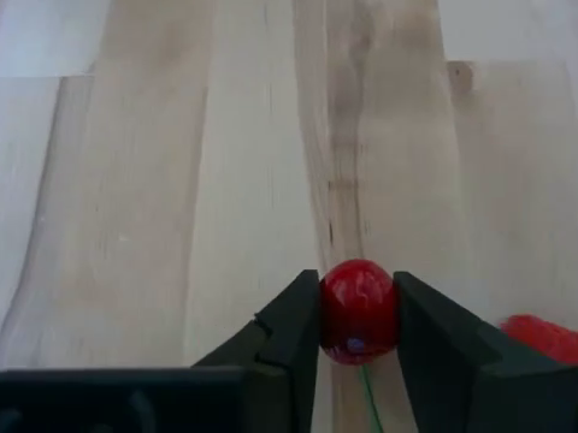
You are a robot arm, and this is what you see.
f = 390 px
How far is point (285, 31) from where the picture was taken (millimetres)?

151 millimetres

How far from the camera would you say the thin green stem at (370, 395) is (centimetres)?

10.7 centimetres

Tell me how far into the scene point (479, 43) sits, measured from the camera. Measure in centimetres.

14.1 centimetres

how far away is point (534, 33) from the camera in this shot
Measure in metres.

0.140 metres

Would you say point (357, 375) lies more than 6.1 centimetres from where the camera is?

yes

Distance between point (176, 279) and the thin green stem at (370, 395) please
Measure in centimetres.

6.7 centimetres

